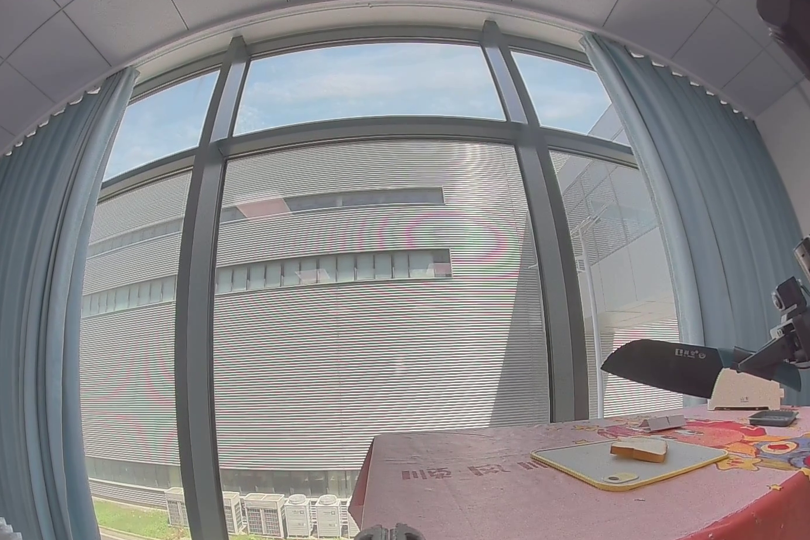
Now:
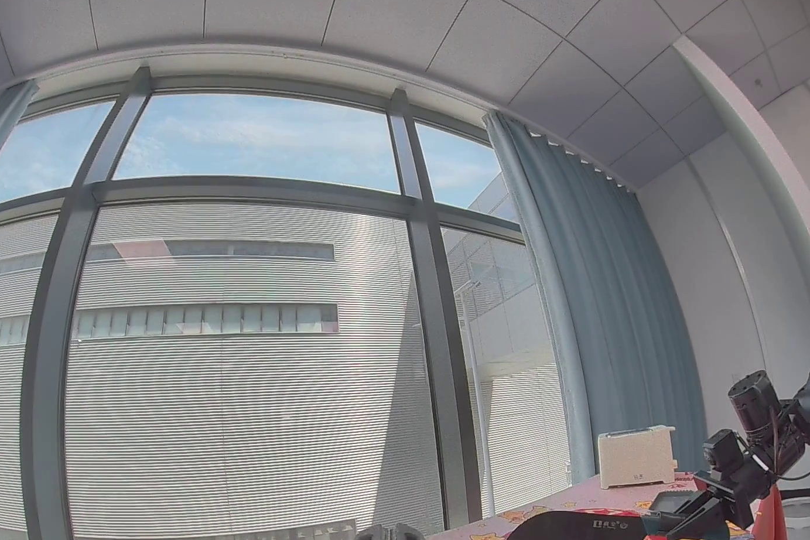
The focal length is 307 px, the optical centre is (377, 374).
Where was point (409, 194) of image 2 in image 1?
[515, 119]
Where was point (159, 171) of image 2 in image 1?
[276, 124]
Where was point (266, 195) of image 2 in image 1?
[378, 133]
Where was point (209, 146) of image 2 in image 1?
[317, 97]
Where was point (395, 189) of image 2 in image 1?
[500, 116]
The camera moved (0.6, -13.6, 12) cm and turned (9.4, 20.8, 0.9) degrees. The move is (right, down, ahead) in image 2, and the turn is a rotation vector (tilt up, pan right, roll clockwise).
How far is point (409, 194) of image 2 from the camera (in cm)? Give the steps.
Same point in image 1: (515, 119)
Lens distortion: too large to triangulate
Estimated depth ≈ 137.2 cm
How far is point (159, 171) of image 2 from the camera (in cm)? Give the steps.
Same point in image 1: (276, 124)
Lens distortion: too large to triangulate
Estimated depth ≈ 99.4 cm
